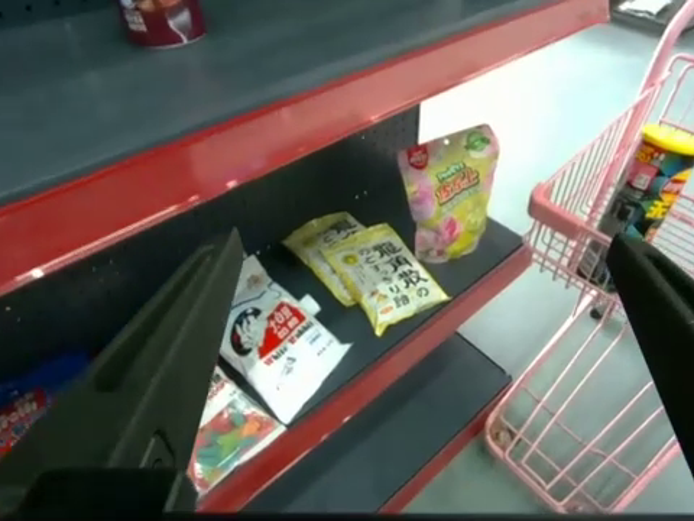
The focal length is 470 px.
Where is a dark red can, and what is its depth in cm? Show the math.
Pixel: (164, 22)
Edges: (125, 23), (204, 23)
Span in the image = 204 - 125 = 79 px
Real span ≈ 6.1 cm
Distance = focal length · real span / span in the image = 470 · 6.1 / 79 = 36.3 cm
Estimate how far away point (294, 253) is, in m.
0.766
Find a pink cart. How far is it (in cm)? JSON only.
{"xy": [584, 450], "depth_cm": 98.5}
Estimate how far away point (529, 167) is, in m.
1.931
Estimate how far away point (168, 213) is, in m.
0.284
